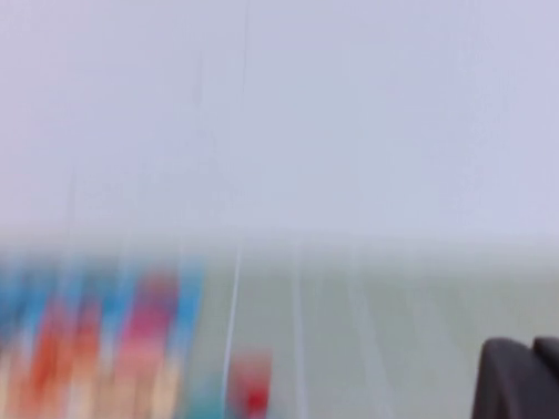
- closest to lens, the spot at [28, 309] or the spot at [363, 259]: the spot at [28, 309]
- the spot at [358, 367] distance to camera: 444 mm
- estimated depth of the spot at [373, 68]: 570 mm
- the spot at [297, 243] distance to camera: 606 mm
- the spot at [363, 259]–the spot at [358, 367] distance: 155 mm
- range to the spot at [290, 201]: 608 mm
